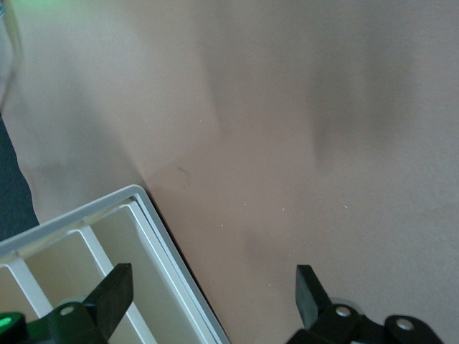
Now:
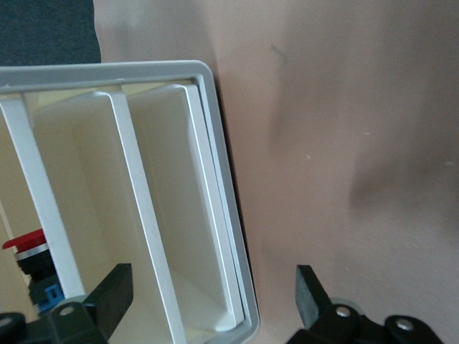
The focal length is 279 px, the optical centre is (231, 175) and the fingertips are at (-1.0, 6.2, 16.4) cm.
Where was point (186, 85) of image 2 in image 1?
[128, 203]
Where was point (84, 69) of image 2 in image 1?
[59, 220]
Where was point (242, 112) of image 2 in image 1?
[172, 208]
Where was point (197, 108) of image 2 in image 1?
[140, 215]
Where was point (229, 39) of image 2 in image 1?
[149, 166]
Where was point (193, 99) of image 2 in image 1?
[136, 210]
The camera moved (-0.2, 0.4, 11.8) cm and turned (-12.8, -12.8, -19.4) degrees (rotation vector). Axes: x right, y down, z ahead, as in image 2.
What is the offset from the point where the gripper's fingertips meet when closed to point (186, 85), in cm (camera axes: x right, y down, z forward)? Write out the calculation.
In image 1: (128, 203)
Lens distortion: small
Corrected for the turn = (128, 203) rotated by (12.8, 12.8, 19.4) degrees = (200, 117)
Shift in y = 117 − 85 = 32 px
Pixels from centre = 117 − 175 = -58 px
Depth = (focal length × move down − pixels from centre × move ahead) / shift = (279 × 0.4 − (-58) × 11.8) / 32 = (111.6 − (-684.4)) / 32 = 796 / 32 = 24.9 cm
Right of the camera = (x − centre x) × depth / focal length = (186 − 231) × 24.9 / 279 = -4.0 cm
Down from the camera = (y − centre y) × depth / focal length = (85 − 175) × 24.9 / 279 = -8.0 cm
From the fingertips = (right, down, depth) − fingertips = (-4.0, -8.0, 24.9) − (-1.0, 6.2, 16.4) = (-3.0, -14.2, 8.5) cm
Would the fingertips close on that exact spot? no
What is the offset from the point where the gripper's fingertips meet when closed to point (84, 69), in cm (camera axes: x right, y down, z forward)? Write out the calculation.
In image 1: (59, 220)
Lens distortion: small
Corrected for the turn = (59, 220) rotated by (12.8, 12.8, 19.4) degrees = (139, 113)
Shift in x = 139 − 84 = 55 px
Pixels from centre = 139 − 231 = -92 px
Depth = (focal length × move right − pixels from centre × move ahead) / shift = (279 × (-0.2) − (-92) × 11.8) / 55 = (-55.8 − (-1085.6)) / 55 = 1029.8 / 55 = 18.7 cm
Right of the camera = (x − centre x) × depth / focal length = (84 − 231) × 18.7 / 279 = -9.9 cm
Down from the camera = (y − centre y) × depth / focal length = (69 − 175) × 18.7 / 279 = -7.1 cm
From the fingertips = (right, down, depth) − fingertips = (-9.9, -7.1, 18.7) − (-1.0, 6.2, 16.4) = (-8.9, -13.3, 2.3) cm
Would the fingertips close on that exact spot? no
